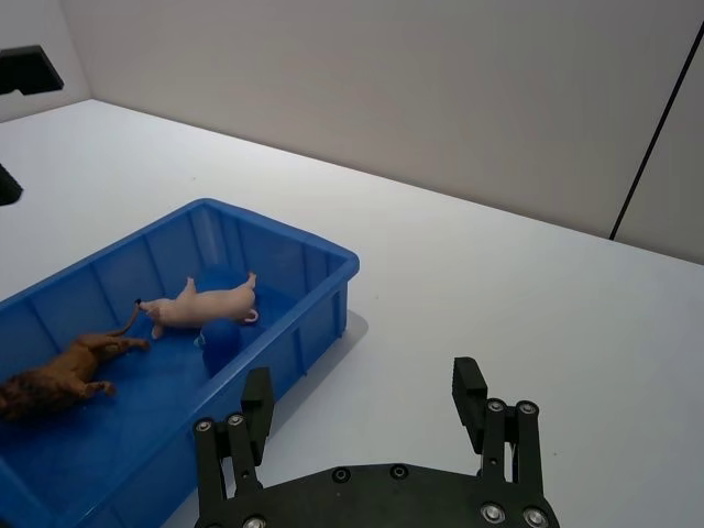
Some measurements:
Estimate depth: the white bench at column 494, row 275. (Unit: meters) 0.422 meters
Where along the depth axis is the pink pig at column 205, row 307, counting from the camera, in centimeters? 34.8 centimeters
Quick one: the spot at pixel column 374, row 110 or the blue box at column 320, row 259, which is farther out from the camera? the spot at pixel column 374, row 110
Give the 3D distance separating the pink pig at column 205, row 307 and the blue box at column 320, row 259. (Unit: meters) 0.101 meters
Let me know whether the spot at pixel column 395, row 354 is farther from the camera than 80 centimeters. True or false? false
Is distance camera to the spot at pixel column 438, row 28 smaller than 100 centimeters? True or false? true
